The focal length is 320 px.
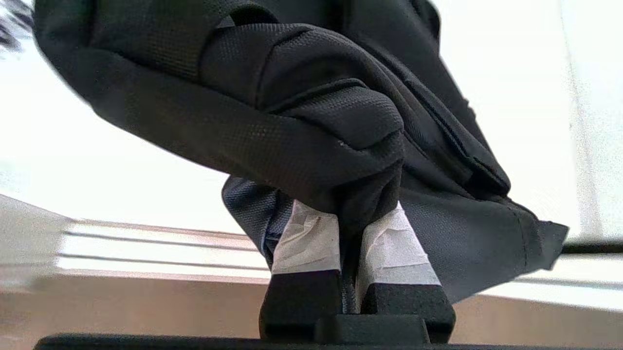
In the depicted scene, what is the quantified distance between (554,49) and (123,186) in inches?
34.70

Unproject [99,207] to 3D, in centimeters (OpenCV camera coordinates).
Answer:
(-42.9, 5.8, 63.0)

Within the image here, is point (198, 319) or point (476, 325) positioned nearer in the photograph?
point (198, 319)

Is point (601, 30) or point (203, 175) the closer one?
point (601, 30)

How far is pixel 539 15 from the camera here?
588 mm

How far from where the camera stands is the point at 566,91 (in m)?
0.54

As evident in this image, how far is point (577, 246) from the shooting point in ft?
1.51

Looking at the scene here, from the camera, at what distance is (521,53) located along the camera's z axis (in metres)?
0.54

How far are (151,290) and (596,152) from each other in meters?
0.87

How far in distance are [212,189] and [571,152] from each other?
685mm

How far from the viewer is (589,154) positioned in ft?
1.62

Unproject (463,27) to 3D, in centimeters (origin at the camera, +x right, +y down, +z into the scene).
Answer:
(24.1, -24.1, 50.0)

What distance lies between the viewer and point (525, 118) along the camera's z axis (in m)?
0.49

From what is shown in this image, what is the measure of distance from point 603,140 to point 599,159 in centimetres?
3.0

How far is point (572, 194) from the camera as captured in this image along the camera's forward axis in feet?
1.56

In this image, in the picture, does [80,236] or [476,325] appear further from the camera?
[476,325]

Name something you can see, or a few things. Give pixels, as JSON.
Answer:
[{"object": "soft black bag", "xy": [292, 121]}]

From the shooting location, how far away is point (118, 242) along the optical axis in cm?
63.1
